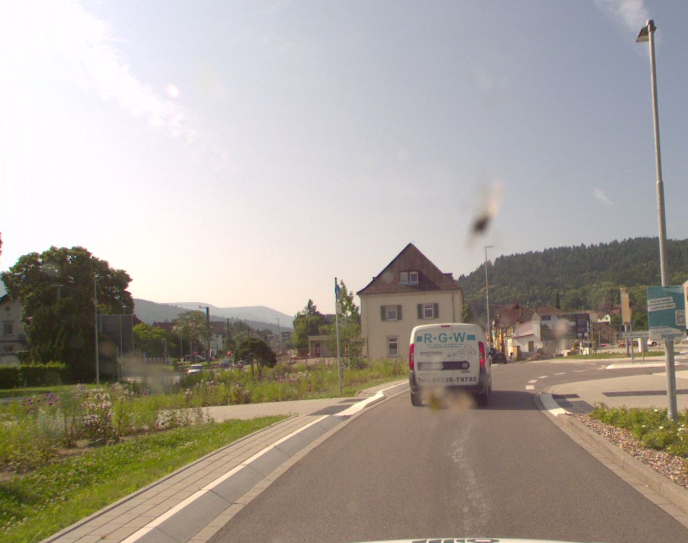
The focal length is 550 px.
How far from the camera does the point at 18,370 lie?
4798 centimetres

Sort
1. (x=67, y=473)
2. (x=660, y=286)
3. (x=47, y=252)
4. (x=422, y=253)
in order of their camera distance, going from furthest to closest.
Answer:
(x=47, y=252)
(x=422, y=253)
(x=660, y=286)
(x=67, y=473)

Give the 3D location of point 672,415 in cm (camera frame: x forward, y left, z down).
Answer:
(750, -507, 216)

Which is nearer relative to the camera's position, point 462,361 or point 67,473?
point 67,473

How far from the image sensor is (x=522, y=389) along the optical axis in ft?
50.0

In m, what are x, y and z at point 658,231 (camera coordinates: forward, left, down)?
(7.95, -4.96, -0.65)

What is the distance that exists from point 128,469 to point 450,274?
199 ft

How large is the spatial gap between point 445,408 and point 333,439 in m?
3.95

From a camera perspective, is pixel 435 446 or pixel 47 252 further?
pixel 47 252

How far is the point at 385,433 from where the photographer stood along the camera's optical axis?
849 cm

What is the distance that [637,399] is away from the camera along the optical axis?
34.7 ft

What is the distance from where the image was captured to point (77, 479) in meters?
6.81

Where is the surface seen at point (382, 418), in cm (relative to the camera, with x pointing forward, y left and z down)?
(1017, -78, 275)

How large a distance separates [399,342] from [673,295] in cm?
5464

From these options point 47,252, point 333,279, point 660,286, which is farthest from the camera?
point 47,252

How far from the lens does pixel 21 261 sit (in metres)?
86.4

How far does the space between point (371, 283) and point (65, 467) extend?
189 ft

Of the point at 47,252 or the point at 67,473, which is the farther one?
the point at 47,252

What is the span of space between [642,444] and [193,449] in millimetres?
5914

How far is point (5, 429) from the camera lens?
825 centimetres

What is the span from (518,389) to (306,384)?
769 centimetres

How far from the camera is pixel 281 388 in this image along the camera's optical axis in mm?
15941

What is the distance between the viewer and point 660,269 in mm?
7836
